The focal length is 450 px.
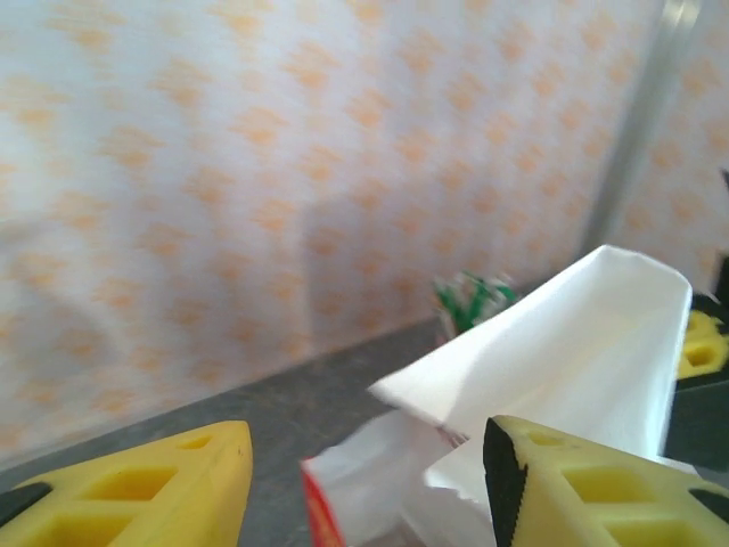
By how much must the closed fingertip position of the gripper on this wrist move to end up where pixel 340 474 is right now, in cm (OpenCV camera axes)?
(-1.7, 13.6, 28.7)

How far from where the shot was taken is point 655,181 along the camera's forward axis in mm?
768

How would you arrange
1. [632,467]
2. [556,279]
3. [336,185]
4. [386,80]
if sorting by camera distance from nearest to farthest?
[632,467], [556,279], [386,80], [336,185]

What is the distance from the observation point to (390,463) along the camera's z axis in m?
0.416

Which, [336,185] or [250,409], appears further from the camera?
[250,409]

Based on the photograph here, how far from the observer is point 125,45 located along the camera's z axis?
431 mm

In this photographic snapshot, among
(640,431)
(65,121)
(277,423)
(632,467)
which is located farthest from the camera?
(277,423)

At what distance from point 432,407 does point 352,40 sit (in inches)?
18.56

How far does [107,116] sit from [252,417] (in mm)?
456

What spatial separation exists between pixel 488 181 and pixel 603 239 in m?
0.331

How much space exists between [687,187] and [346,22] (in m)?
0.608

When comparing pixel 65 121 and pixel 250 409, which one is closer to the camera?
pixel 65 121

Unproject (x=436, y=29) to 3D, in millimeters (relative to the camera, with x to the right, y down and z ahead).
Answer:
(95, -299, 542)

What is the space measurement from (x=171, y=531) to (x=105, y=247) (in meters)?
0.557

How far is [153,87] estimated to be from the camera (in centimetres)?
46.1

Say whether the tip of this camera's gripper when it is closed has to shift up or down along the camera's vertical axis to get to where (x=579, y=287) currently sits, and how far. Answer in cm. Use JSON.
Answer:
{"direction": "up", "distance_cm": 3.0}

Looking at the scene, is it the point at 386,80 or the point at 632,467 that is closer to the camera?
the point at 632,467

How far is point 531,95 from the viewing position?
656 mm

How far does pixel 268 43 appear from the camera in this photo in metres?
0.479

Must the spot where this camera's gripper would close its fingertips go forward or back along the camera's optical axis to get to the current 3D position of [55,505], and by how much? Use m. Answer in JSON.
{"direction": "back", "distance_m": 0.033}

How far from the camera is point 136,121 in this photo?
473mm

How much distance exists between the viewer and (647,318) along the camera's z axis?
133mm

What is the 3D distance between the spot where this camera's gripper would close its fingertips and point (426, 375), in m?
0.074

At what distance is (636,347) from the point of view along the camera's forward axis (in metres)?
0.132

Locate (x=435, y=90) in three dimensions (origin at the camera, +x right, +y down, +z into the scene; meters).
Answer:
(0.102, -0.244, 0.591)

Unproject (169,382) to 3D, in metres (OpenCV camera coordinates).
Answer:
(-0.296, 0.168, 0.696)

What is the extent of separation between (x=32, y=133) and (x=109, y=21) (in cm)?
13.6
